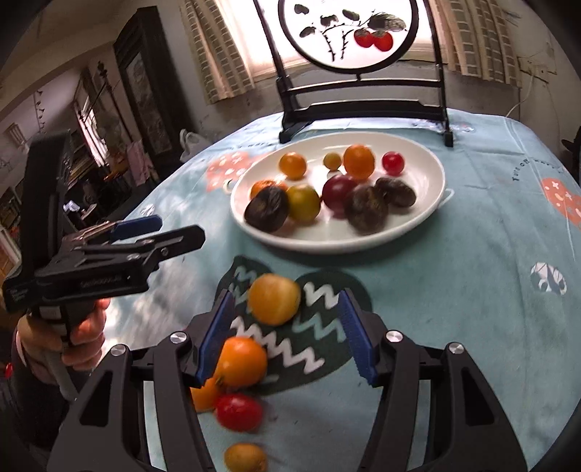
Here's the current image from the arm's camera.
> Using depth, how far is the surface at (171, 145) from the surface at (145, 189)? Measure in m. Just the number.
0.55
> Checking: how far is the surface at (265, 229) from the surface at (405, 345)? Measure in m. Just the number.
0.16
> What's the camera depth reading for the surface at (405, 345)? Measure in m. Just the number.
0.07
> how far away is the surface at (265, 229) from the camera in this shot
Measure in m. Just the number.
0.20
